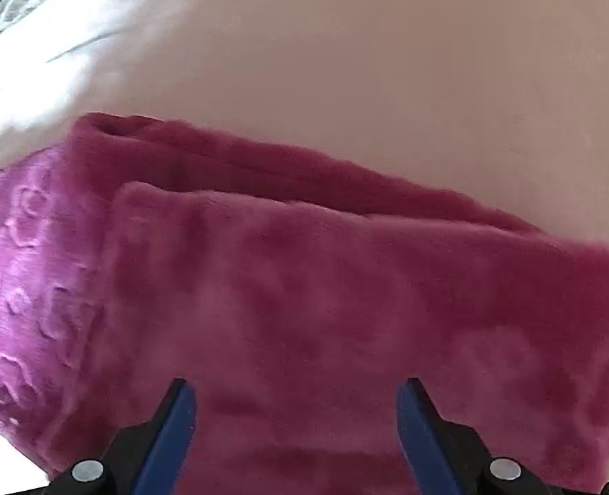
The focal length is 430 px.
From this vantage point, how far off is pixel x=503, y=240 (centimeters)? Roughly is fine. 14 cm from the camera.
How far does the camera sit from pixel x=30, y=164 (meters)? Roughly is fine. Approximately 0.28 m.
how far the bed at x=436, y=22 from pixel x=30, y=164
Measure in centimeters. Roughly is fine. Looks like 31 cm.
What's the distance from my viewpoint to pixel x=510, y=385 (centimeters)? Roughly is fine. About 14 cm from the camera.
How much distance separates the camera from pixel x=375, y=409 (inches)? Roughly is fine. It's 6 in away.
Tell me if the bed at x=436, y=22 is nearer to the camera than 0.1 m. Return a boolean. False
